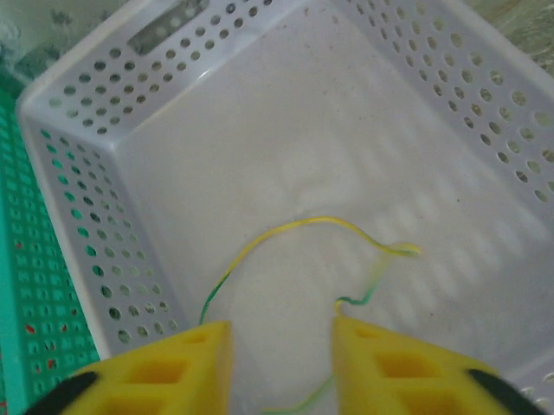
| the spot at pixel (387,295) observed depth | 0.22 m |
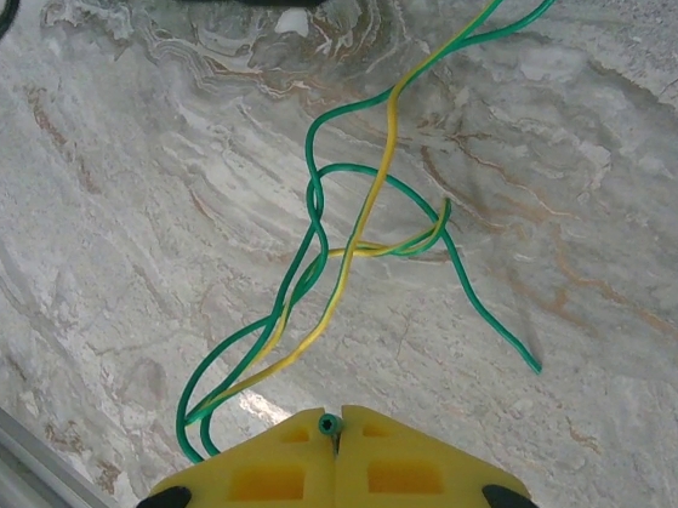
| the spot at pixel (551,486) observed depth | 0.18 m |
